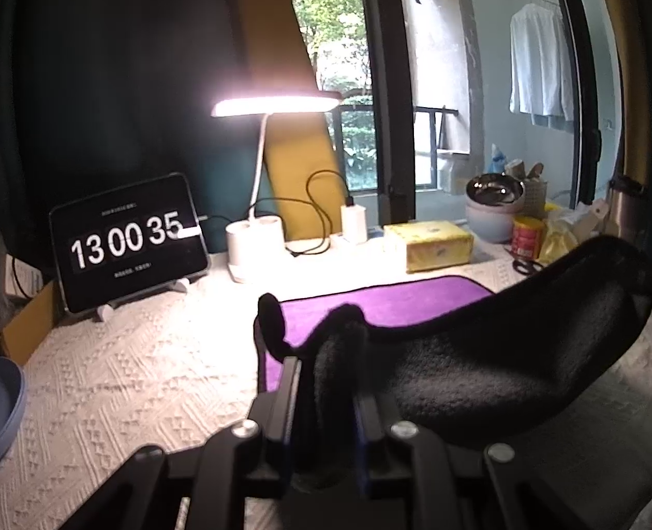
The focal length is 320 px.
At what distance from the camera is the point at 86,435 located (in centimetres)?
19.0

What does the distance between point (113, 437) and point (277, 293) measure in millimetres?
278

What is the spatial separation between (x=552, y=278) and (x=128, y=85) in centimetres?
60.7

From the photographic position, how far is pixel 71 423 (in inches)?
7.81

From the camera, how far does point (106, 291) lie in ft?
1.28

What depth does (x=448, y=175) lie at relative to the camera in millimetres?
2242

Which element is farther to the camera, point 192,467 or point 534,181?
point 534,181

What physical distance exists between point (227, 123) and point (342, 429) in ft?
1.57

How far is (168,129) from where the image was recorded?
1.462ft

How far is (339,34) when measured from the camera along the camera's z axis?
6.808ft

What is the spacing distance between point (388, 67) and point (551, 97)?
1.48 metres

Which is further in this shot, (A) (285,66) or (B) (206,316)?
(A) (285,66)

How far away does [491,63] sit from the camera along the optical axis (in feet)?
6.08

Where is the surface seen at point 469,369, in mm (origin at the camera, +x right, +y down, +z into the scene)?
(68, 48, 133)

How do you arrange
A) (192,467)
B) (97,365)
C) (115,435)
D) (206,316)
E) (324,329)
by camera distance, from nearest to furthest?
(192,467) < (324,329) < (115,435) < (97,365) < (206,316)

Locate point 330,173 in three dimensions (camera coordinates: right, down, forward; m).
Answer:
(0.008, -0.157, 0.524)

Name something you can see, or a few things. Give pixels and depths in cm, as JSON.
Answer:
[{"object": "towel", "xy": [452, 369], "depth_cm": 13.4}]

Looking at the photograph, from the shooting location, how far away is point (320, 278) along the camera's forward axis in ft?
1.50
